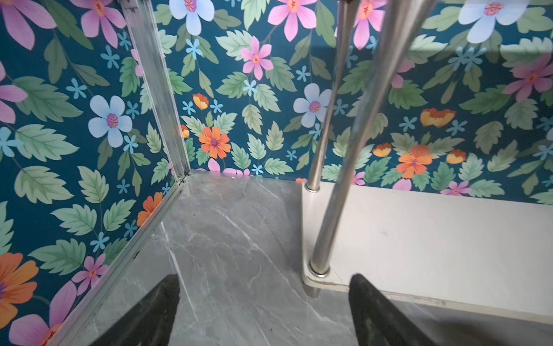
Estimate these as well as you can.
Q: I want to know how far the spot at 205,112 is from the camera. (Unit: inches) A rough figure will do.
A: 19
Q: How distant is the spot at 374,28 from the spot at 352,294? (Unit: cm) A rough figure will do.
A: 41
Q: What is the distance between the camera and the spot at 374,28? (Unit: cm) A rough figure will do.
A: 34
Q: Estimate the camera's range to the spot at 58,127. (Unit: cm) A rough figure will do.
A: 28
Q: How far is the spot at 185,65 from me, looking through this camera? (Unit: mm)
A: 427
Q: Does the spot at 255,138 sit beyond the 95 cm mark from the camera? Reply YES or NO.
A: NO.
